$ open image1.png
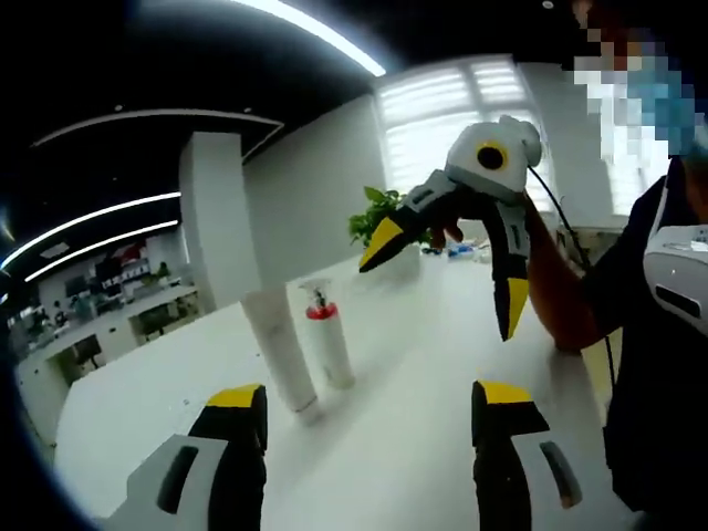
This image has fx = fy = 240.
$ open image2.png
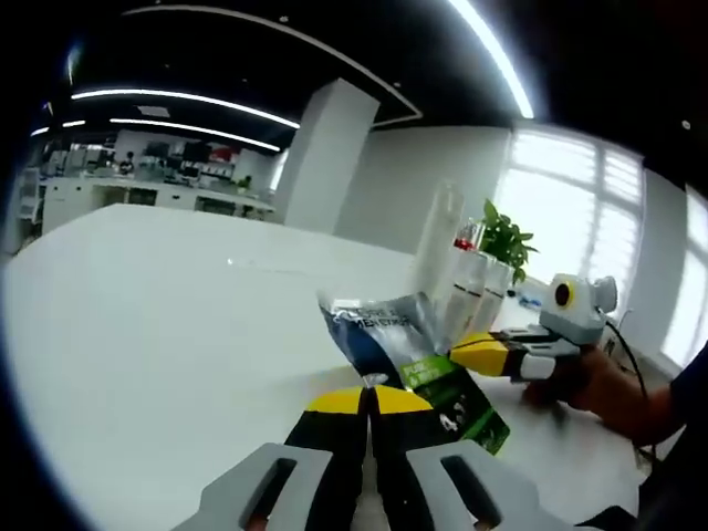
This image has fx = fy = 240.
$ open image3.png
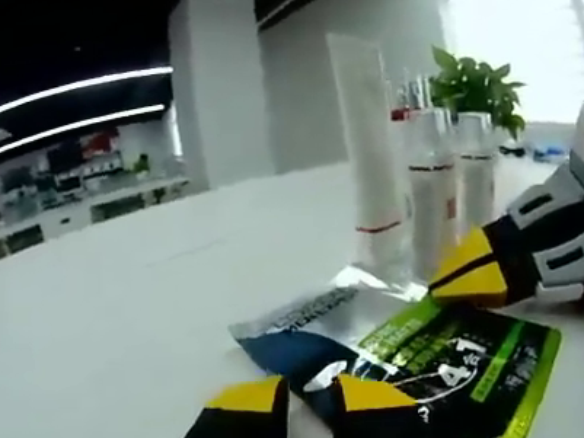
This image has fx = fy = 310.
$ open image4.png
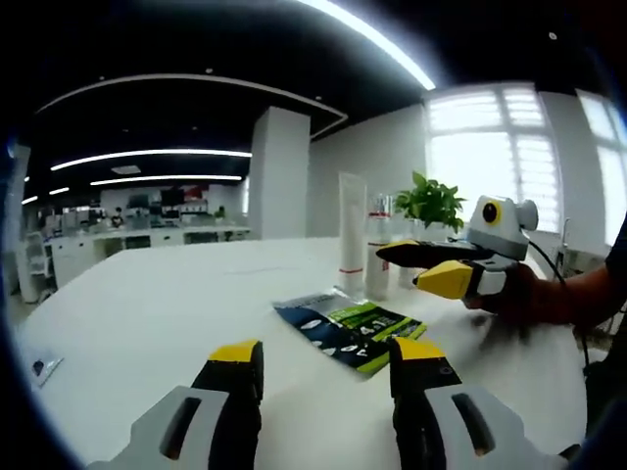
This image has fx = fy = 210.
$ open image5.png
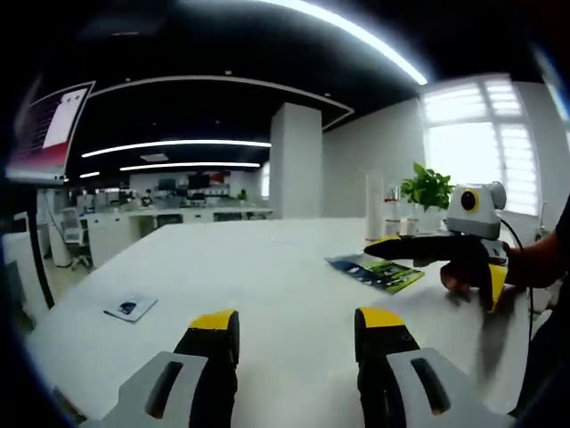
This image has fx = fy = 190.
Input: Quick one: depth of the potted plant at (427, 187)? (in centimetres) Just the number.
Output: 85.1
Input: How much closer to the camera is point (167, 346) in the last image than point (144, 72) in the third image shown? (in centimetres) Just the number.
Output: 382.1
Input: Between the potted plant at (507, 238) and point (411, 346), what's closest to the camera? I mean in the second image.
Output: point (411, 346)
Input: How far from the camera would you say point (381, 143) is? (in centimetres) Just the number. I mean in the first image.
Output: 232.5
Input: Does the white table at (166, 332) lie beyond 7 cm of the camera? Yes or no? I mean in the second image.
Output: yes
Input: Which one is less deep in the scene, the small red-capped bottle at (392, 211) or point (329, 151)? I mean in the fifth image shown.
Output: small red-capped bottle at (392, 211)
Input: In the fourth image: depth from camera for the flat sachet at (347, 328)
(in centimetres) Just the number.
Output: 20.9
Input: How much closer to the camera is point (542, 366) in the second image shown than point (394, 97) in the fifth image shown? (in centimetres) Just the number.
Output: 212.8
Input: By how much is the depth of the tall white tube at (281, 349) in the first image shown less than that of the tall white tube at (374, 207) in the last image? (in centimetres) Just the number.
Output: 15.8
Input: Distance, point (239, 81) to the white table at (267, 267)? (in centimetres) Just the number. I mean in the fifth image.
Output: 283.3
